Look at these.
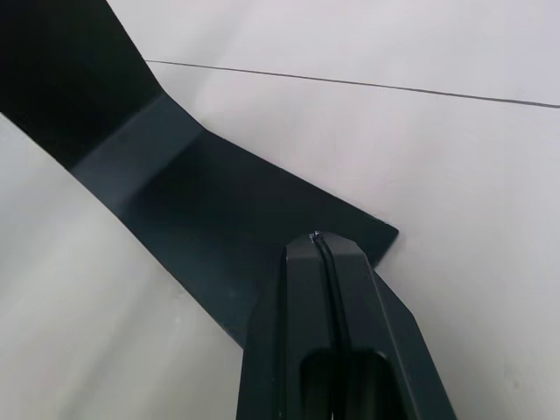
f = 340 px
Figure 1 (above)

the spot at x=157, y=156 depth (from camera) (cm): 14
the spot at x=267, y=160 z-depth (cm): 14
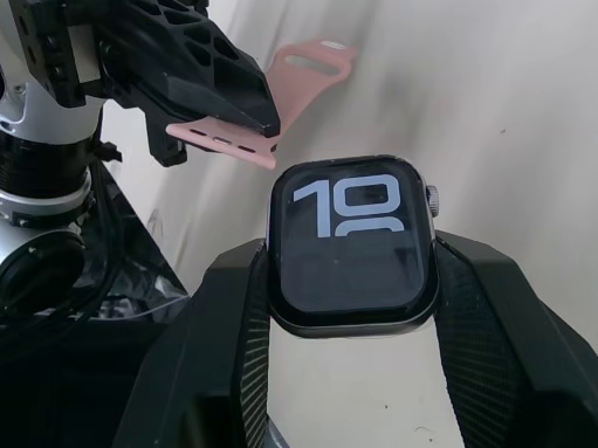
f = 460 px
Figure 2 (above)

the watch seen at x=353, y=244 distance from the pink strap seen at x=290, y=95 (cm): 7
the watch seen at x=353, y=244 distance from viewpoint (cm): 9
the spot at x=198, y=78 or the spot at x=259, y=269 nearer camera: spot at x=259, y=269
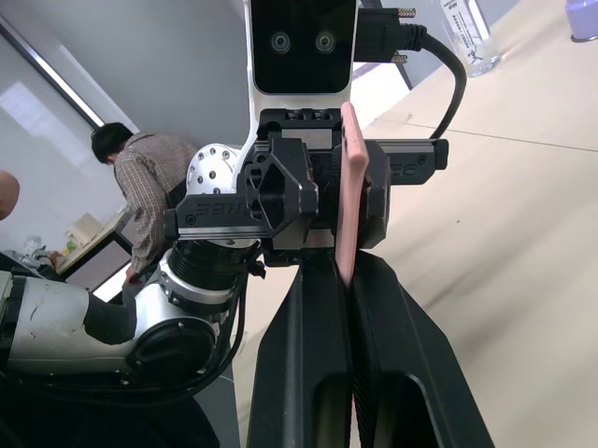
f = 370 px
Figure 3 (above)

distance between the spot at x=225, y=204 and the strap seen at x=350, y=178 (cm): 8
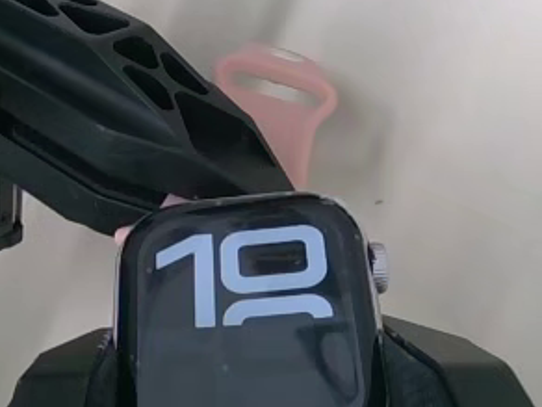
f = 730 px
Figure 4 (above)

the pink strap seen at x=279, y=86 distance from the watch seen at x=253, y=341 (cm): 12
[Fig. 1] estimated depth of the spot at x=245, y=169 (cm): 13
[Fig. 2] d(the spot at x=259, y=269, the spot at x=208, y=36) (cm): 8
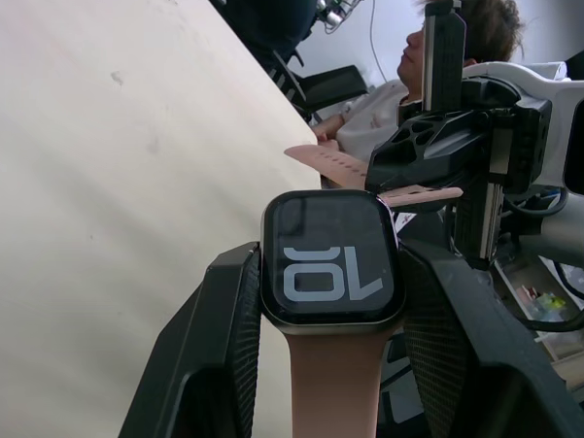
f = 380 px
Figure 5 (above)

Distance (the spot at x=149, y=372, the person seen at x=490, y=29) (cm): 102
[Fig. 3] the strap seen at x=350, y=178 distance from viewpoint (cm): 7
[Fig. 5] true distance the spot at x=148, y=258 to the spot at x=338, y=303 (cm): 13
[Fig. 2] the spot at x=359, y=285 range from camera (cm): 9
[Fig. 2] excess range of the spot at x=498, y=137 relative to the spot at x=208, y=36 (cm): 2
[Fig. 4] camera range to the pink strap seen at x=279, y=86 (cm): 20
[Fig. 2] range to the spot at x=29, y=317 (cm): 29
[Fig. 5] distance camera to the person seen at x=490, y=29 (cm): 85
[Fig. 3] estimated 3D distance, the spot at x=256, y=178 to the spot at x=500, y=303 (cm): 22
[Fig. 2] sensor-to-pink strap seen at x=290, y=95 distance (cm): 14
